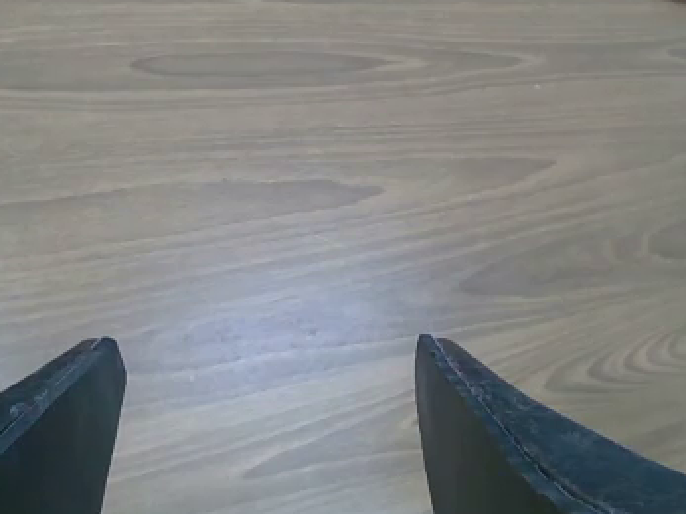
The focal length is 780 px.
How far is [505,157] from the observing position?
1.610 ft

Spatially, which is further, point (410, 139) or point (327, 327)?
point (410, 139)

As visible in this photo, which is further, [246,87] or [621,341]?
[621,341]

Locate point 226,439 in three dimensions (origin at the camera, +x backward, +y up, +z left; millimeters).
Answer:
(-363, -87, 55)

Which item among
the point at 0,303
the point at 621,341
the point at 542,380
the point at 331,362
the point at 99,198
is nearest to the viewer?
the point at 0,303

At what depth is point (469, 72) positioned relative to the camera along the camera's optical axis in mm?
498

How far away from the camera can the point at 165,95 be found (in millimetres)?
400

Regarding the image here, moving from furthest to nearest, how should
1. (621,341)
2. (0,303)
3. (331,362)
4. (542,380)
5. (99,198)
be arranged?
(621,341), (542,380), (331,362), (99,198), (0,303)

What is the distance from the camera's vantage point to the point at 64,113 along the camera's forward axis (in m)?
0.373

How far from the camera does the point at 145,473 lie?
1.123ft

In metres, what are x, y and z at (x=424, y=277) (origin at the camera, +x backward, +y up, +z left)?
(-0.438, -0.012, -0.045)

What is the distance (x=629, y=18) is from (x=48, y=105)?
1.401 feet

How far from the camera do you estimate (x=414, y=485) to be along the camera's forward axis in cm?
39.9

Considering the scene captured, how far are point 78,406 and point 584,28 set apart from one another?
515 millimetres

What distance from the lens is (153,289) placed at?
368 millimetres

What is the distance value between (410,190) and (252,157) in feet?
0.316

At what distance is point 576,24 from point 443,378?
0.480 meters

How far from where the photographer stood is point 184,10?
41.9 centimetres

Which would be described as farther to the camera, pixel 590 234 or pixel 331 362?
pixel 590 234

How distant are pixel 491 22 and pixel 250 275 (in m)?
0.254

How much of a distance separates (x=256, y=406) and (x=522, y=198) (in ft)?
0.719

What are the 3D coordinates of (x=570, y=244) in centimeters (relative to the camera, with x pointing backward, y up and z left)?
(-49.3, 0.8, -14.2)

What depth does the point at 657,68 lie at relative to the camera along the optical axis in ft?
1.906
